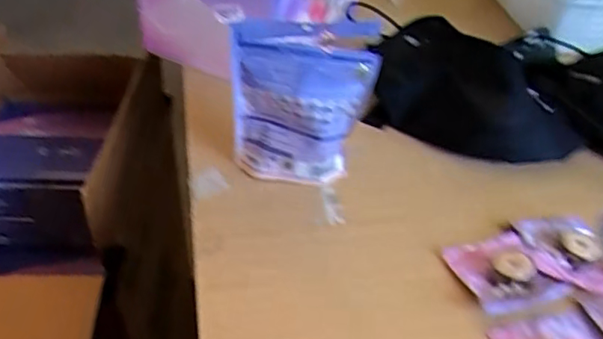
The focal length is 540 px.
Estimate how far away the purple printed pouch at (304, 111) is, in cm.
53.3
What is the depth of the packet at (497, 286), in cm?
46.8
